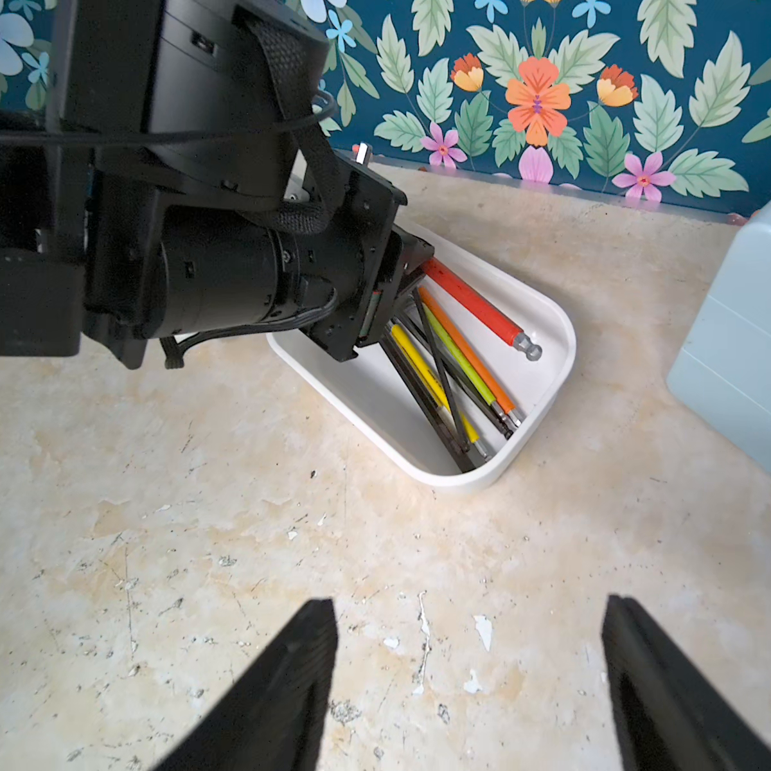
how much do we shift the wrist sideways to center the fingers on the shallow white storage box seen at 554,320
Use mm. Roughly is fine.
Answer: 78 right
How far ahead of the fingertips is the shallow white storage box seen at 554,320, measured along the gripper's pointing direction, in mm? Roughly is fine. Just the number.
Answer: 253
